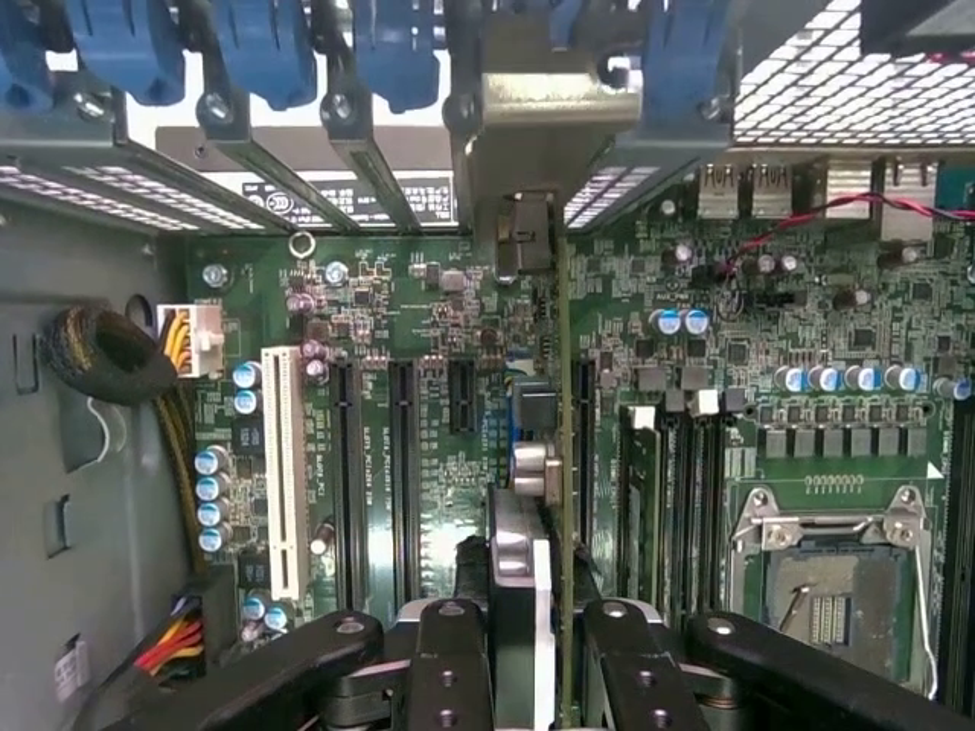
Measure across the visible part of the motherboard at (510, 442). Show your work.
True size ≈ 27.2 cm
Endpoints: (197, 432), (949, 458)
Apparent size = √((949 - 197)² + (458 - 432)²) = 752 px
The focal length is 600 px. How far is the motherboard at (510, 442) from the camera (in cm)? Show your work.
Depth = focal length · true size / apparent size = 600 · 27.2 / 752 = 21.7 cm
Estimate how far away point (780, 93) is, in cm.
13.1
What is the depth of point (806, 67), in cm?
11.7
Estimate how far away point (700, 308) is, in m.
0.211
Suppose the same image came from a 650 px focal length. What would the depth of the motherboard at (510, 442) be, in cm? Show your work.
Depth = focal length · true size / apparent size = 650 · 27.2 / 752 = 23.5 cm
